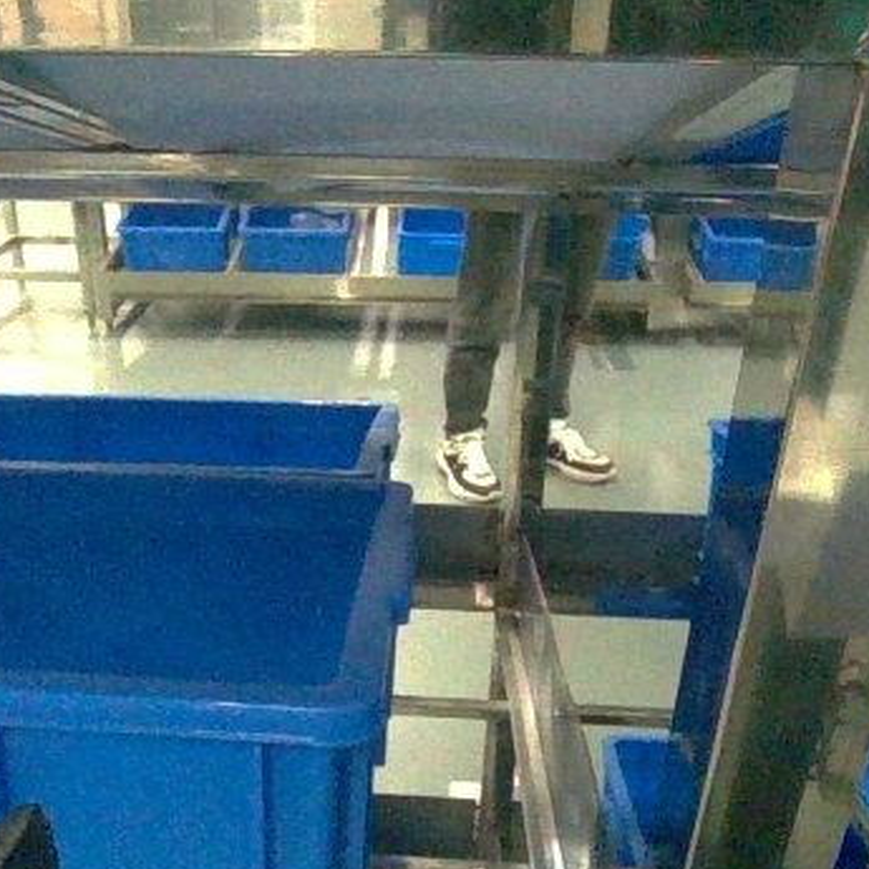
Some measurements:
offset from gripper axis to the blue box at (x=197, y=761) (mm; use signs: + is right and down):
-75, 167
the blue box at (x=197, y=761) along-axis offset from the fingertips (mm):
205
